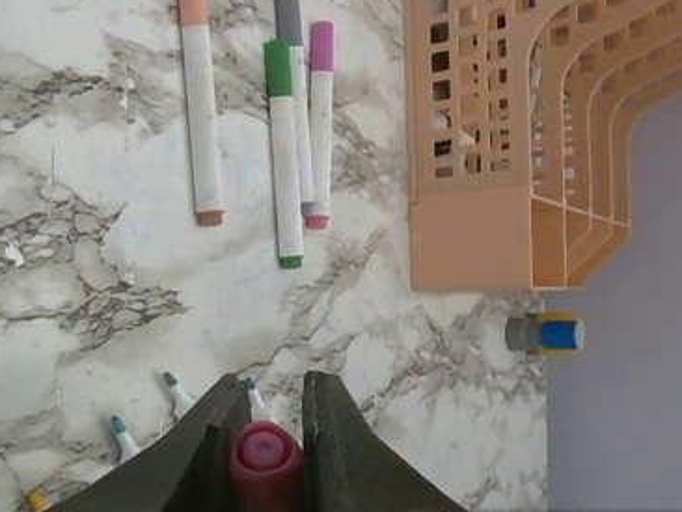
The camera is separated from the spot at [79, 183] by 290 millimetres.
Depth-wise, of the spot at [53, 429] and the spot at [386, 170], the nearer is the spot at [53, 429].
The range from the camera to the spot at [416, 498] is 83 millimetres.
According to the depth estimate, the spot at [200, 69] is 341 millimetres from the camera.
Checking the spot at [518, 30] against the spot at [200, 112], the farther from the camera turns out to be the spot at [518, 30].
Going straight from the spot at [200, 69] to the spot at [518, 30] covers 251 millimetres.
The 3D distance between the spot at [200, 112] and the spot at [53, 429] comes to 156 millimetres.
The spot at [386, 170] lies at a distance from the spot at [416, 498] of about 436 millimetres.
